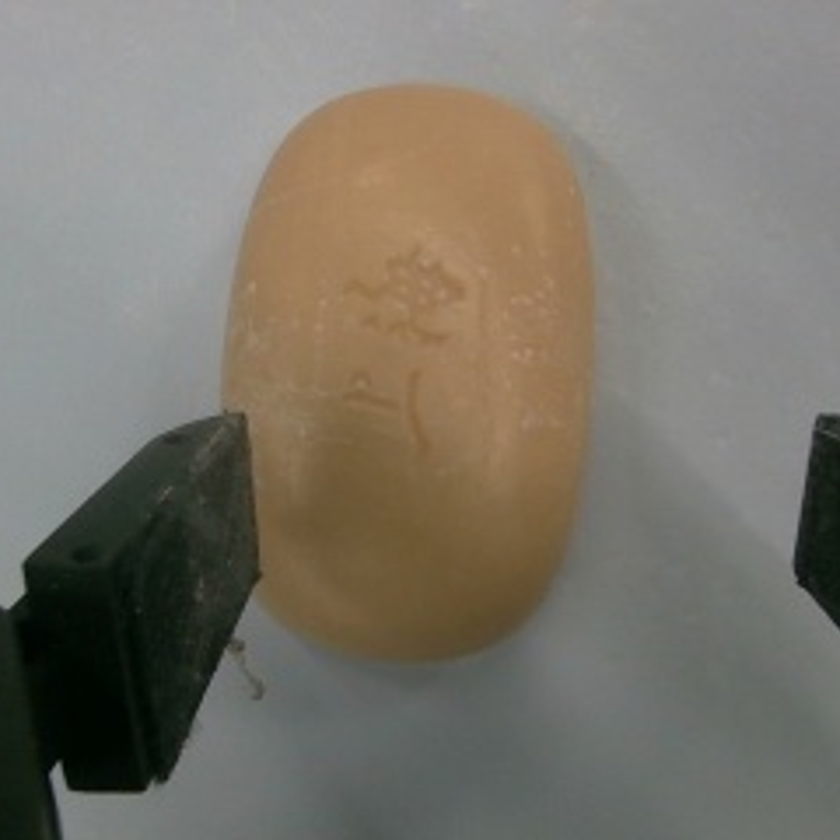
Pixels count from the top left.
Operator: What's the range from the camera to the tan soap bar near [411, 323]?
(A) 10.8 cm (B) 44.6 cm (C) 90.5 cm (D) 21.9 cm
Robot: A
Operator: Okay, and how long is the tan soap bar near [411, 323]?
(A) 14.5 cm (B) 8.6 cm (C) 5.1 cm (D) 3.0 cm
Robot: B
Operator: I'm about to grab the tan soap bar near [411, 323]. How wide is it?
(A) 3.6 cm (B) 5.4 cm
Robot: B
